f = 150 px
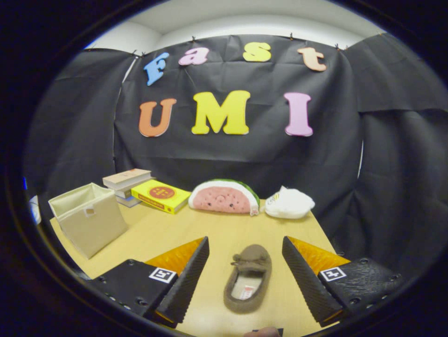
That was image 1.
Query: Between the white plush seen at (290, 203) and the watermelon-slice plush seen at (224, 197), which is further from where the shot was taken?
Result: the watermelon-slice plush
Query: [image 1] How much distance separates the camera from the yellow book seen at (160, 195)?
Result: about 623 millimetres
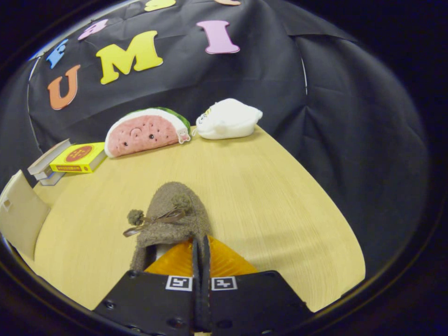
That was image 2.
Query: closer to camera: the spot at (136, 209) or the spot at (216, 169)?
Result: the spot at (136, 209)
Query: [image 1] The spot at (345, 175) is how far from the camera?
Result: about 667 millimetres
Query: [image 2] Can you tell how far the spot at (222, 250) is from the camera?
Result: about 110 millimetres
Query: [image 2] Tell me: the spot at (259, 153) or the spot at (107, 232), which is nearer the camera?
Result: the spot at (107, 232)
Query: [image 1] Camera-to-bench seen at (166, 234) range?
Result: about 422 millimetres
